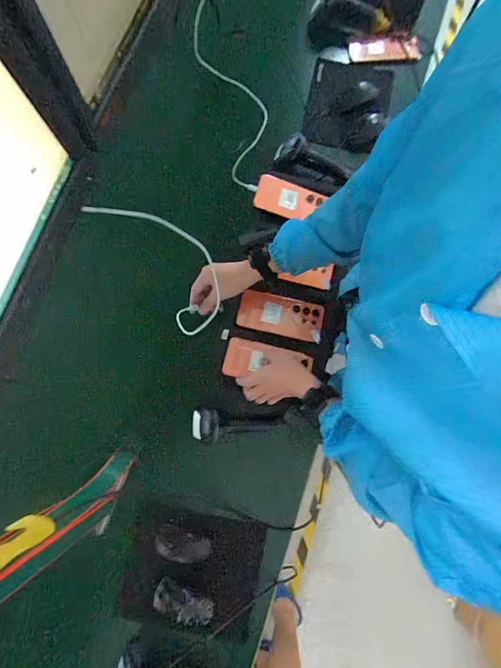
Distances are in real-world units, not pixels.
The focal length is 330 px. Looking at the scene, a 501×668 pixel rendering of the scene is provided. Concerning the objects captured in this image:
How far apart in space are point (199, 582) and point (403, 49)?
1286 mm

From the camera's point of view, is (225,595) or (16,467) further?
(225,595)

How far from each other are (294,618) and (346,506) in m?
0.442

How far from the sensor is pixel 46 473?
1.758 ft

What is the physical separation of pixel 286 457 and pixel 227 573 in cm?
23.1

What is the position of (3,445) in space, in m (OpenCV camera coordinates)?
(-0.373, 0.169, 0.498)

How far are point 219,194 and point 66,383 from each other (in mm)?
452

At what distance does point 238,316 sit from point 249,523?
0.403m

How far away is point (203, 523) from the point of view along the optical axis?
2.065 ft

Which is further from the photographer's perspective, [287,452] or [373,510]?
[287,452]

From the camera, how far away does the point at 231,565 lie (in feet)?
2.016

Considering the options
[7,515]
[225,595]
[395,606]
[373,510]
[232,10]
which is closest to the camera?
[373,510]

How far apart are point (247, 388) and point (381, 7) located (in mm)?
993

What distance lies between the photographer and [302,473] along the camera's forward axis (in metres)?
0.647

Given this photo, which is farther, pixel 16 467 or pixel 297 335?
pixel 297 335

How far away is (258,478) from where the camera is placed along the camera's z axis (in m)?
0.652

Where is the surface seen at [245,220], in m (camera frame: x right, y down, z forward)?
(-0.010, -0.231, 0.671)

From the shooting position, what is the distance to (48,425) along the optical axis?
0.545 metres

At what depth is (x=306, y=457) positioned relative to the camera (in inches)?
25.24

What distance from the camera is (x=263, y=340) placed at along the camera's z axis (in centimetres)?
65.5

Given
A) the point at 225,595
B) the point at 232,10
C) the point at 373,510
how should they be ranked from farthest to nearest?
1. the point at 232,10
2. the point at 225,595
3. the point at 373,510

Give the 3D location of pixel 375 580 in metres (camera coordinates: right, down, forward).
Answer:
(0.511, 1.009, 1.348)

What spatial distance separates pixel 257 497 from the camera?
0.649m
